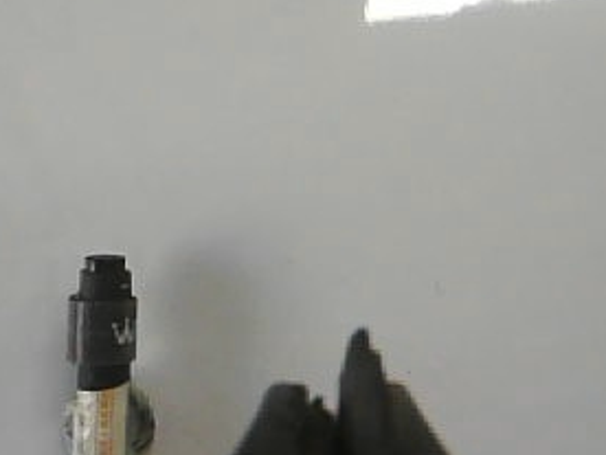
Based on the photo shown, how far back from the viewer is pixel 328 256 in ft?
1.189

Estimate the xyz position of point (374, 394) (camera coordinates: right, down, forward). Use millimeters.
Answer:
(8, 18, 115)

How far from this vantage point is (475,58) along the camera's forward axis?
35.4cm

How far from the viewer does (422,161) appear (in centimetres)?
35.8

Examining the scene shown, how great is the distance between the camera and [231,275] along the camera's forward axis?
36.4cm

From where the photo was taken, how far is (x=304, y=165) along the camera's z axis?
359 millimetres

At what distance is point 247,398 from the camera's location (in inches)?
14.52

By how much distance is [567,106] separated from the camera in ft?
1.165

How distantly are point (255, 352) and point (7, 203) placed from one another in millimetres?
96

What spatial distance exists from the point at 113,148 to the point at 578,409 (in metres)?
0.181

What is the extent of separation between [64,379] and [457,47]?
173 millimetres

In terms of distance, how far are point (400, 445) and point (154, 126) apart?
10.44 inches

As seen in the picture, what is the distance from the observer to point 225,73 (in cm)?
35.5

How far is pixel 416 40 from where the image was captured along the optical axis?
13.91 inches

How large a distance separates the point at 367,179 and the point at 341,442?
0.798 ft

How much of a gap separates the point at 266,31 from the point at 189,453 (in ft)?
0.476

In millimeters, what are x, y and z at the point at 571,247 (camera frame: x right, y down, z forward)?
(91, 7, 361)

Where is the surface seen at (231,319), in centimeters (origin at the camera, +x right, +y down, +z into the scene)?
(-2.4, 3.1, 36.6)
